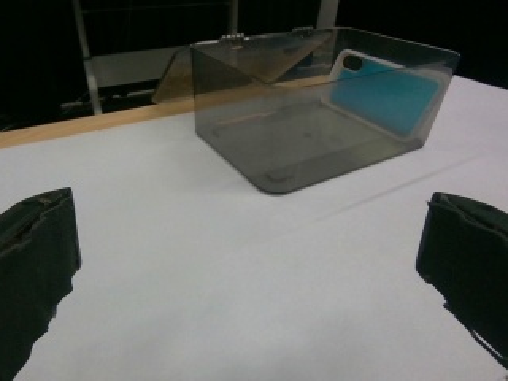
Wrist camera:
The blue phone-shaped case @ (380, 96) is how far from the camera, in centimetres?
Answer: 30.3 centimetres
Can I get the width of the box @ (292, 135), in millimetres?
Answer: 261 millimetres
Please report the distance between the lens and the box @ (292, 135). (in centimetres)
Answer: 27.8 centimetres
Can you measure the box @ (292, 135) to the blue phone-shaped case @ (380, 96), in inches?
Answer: 3.8 inches
